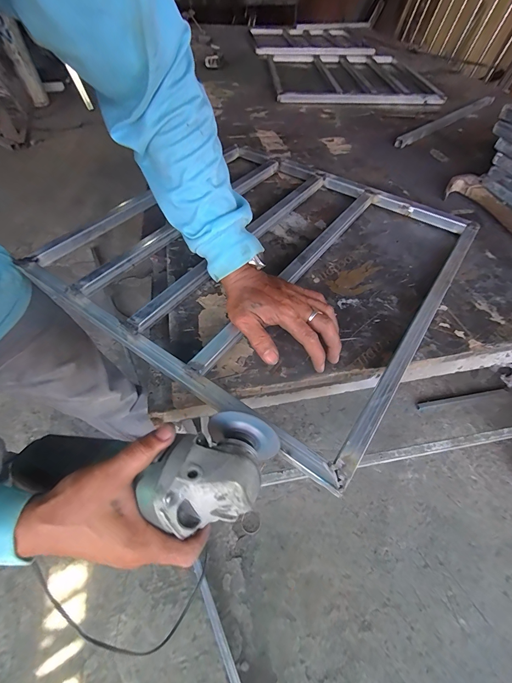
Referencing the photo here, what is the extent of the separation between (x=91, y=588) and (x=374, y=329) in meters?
1.005

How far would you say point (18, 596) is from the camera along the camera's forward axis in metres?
0.819

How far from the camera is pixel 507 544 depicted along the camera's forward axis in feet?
2.819

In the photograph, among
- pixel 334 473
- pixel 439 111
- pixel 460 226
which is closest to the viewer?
pixel 334 473

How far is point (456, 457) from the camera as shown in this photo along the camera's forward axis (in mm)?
1028

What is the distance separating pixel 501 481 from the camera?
97.1 cm

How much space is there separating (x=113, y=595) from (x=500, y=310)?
110.4 centimetres

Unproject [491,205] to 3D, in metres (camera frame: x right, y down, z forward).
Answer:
(0.458, -0.264, 0.589)

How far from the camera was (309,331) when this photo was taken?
0.362m

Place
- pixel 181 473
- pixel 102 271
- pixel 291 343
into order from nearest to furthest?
pixel 181 473
pixel 291 343
pixel 102 271

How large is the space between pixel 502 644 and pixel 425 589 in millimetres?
190

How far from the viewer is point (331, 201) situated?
63.3 cm

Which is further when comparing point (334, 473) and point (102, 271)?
point (102, 271)

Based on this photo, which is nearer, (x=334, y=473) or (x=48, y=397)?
(x=334, y=473)

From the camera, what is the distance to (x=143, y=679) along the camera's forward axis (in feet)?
2.372

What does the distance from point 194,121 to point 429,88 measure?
3.675 ft

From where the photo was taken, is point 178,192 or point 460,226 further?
point 460,226

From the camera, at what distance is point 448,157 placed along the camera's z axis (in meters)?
0.748

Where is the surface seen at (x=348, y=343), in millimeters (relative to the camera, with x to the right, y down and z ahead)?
(125, 3, 409)

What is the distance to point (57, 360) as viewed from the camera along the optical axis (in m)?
0.564

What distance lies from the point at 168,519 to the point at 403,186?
2.473 feet

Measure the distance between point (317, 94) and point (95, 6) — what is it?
103.2 centimetres

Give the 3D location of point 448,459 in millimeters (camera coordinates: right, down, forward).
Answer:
(663, 406, 1025)
